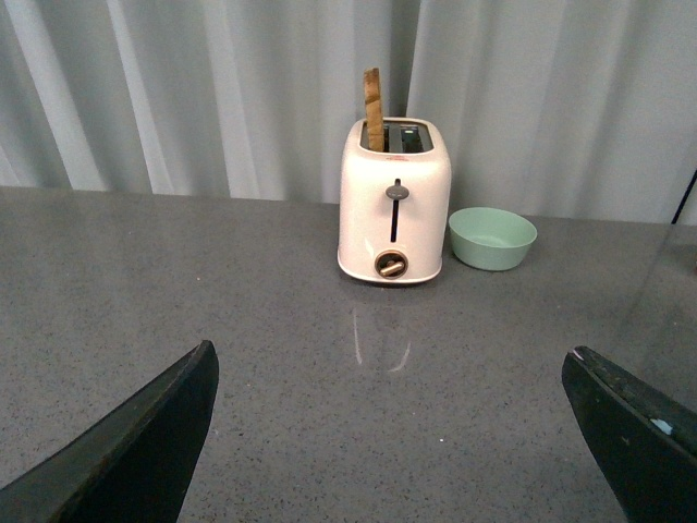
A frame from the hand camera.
| width of the cream toaster (centimetres) | 12.4 |
| the cream toaster depth (from camera) (centimetres) | 46.2 |
